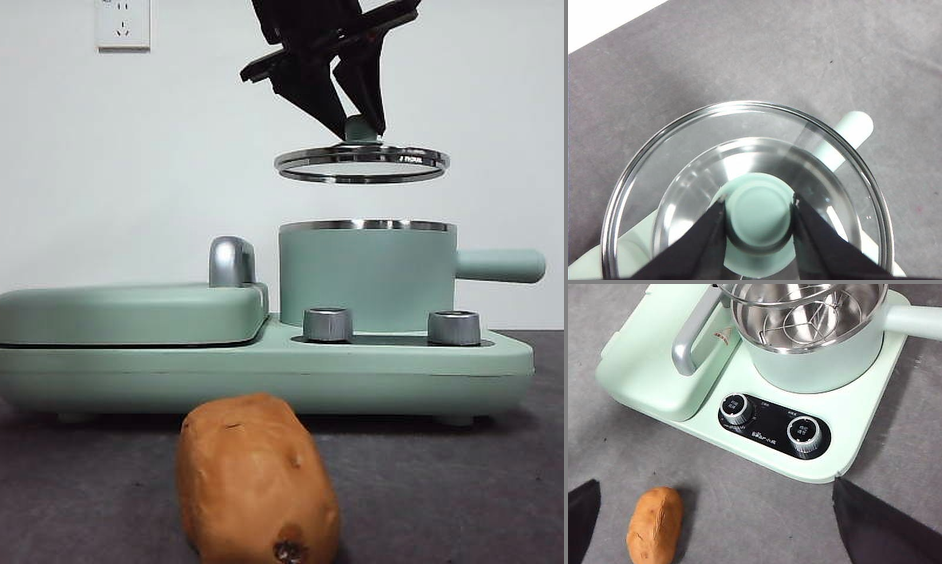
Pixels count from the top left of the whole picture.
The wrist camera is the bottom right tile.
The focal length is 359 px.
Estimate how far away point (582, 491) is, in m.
0.110
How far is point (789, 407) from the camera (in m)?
0.406
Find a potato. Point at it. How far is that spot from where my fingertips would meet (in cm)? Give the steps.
Where the fingertips would meet: at (719, 490), depth ~ 12.3 cm
Potato: at (656, 529), depth ~ 39.8 cm
Forward = object depth - fingertip depth = 39.8 - 12.3 = 27.5 cm
Right of the fingertips ~ -6.8 cm
Down from the fingertips ~ 10.9 cm
Total distance = sqrt(forward**2 + right**2 + down**2) = sqrt(27.5**2 + (-6.8)**2 + 10.9**2) = 30.4 cm
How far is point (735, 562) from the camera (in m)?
0.399
